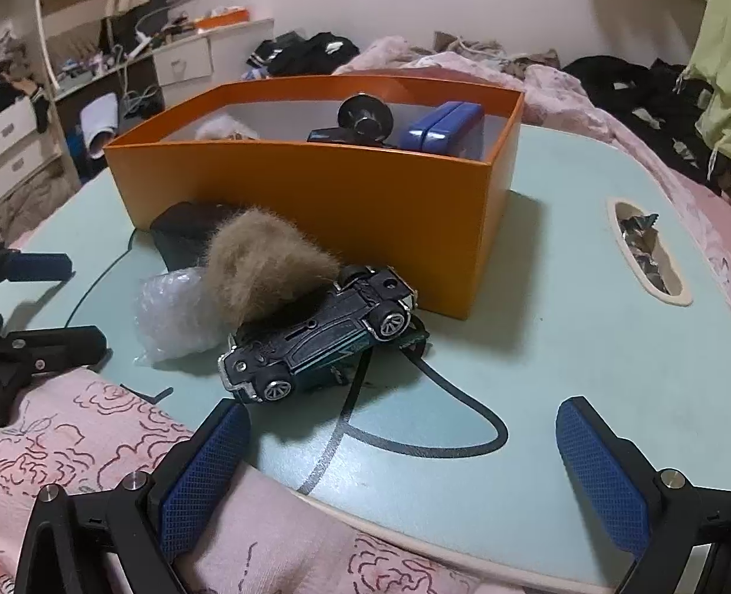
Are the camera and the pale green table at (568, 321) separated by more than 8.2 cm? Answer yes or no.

Yes

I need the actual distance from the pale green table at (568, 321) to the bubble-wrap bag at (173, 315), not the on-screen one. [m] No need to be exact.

0.16 m

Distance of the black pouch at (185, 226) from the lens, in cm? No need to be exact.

15 cm

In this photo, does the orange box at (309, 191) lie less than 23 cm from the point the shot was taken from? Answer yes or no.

Yes

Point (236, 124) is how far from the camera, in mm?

260 mm

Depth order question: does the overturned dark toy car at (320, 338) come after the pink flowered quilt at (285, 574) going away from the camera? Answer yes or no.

Yes

